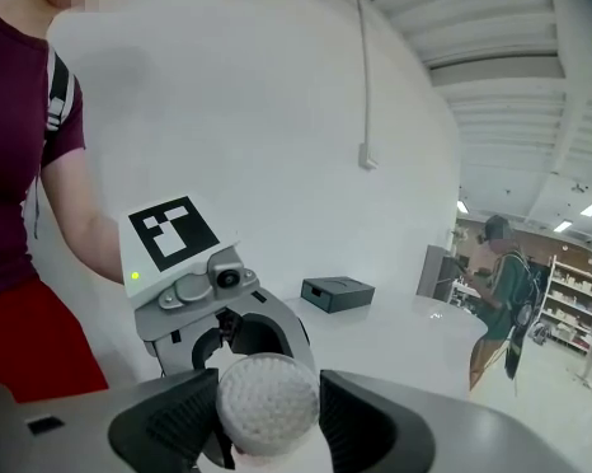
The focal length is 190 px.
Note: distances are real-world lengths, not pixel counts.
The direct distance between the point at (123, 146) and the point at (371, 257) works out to 100.6 centimeters.
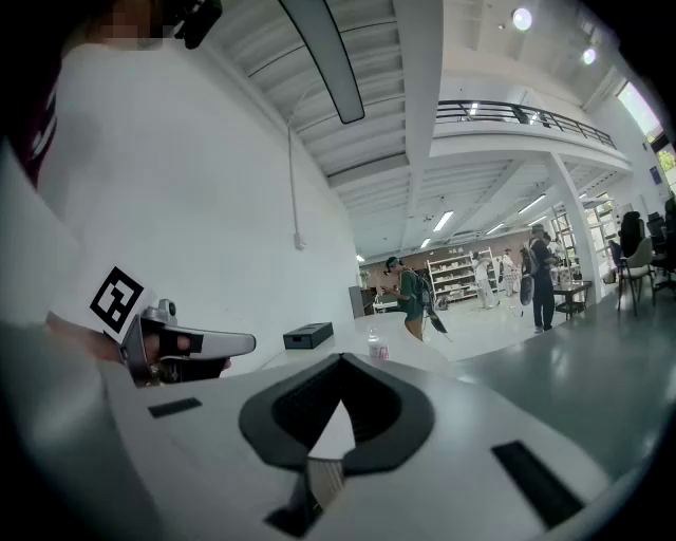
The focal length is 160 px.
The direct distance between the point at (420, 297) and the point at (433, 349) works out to 153.7 centimeters.
